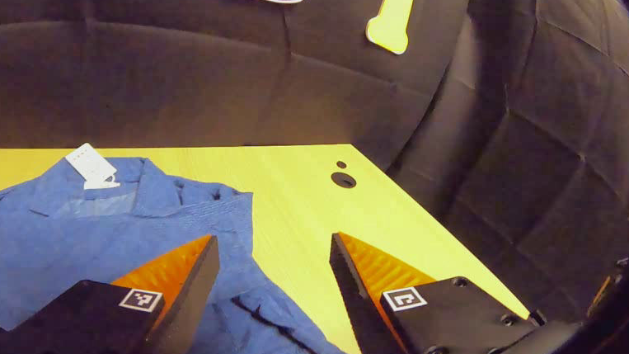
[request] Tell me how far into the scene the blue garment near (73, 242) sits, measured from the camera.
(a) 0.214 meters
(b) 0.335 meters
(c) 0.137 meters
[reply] a
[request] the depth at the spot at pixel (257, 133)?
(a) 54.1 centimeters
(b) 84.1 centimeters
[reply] a
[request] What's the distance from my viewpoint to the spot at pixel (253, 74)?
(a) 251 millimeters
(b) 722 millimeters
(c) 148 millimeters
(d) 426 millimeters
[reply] d
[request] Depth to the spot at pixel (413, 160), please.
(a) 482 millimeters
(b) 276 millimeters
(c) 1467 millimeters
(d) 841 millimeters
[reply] d
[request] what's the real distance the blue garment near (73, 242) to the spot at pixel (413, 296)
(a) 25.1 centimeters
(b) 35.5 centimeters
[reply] b
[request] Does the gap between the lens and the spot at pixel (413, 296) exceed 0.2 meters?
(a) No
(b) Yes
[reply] a
